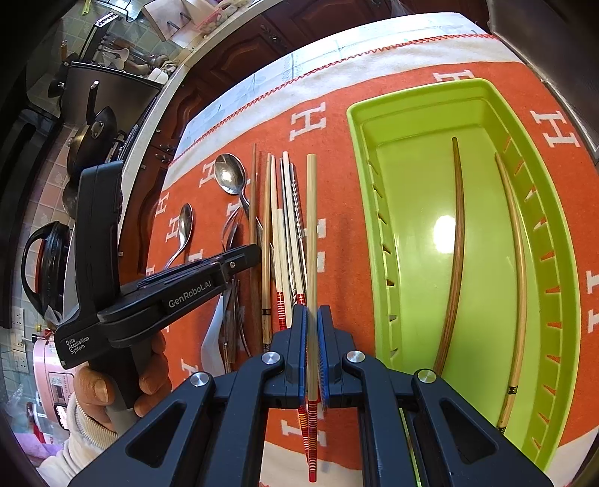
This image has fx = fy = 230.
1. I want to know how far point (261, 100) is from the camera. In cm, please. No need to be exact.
The depth is 29 cm.
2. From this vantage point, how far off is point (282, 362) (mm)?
I'd say 79 mm.
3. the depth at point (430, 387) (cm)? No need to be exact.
Around 6 cm.
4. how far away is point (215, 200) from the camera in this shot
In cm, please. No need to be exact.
28 cm.
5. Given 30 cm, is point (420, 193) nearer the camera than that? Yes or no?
yes
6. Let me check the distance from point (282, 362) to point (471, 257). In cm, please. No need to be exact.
My estimate is 13 cm.
